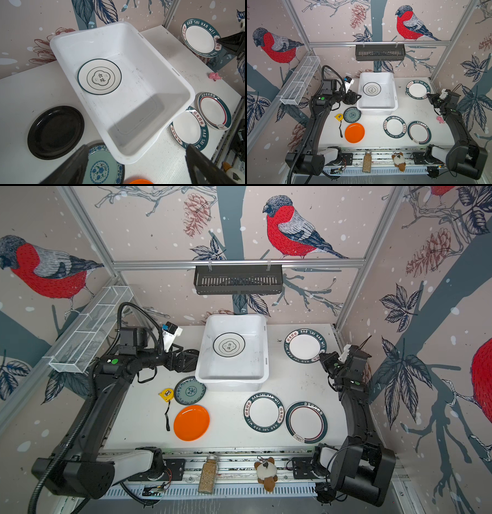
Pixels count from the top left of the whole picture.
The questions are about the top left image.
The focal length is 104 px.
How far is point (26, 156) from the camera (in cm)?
29.5
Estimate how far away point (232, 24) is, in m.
0.55
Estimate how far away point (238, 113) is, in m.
0.56
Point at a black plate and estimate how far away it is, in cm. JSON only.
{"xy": [55, 132], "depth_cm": 33.0}
